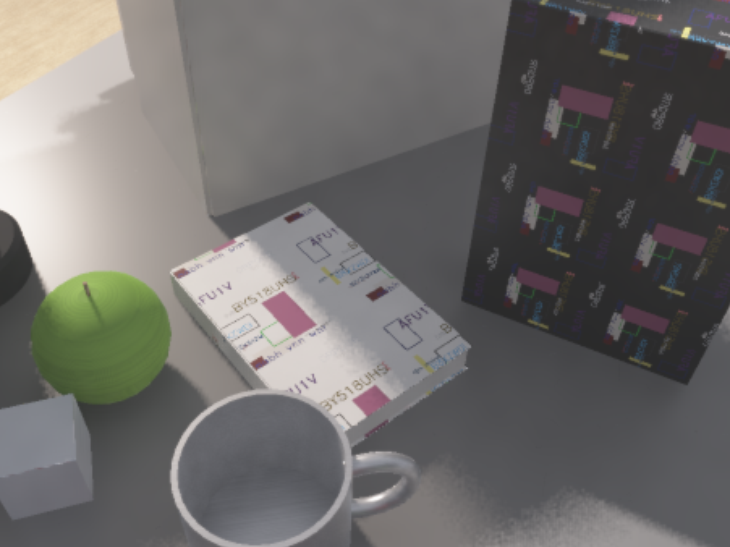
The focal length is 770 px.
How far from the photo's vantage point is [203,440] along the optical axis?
391 millimetres

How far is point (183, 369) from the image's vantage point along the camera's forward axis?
495 mm

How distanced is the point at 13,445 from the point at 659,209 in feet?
1.205

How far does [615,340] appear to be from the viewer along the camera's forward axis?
49.9 centimetres

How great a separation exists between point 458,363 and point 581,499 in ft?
0.352

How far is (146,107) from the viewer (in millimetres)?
666

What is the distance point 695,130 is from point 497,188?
0.117 meters

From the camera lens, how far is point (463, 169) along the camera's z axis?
645 millimetres

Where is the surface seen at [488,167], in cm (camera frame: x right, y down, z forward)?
(7.2, -6.3, 45.4)

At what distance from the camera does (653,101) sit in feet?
1.253

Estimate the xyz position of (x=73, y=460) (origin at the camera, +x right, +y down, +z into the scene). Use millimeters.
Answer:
(-152, 97, 400)

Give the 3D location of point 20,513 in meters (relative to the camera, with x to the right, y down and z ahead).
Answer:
(-0.188, 0.131, 0.419)

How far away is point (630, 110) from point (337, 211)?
267mm

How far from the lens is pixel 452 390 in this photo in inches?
19.27

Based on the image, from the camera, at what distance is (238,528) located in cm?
41.8

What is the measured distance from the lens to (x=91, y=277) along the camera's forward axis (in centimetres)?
45.0
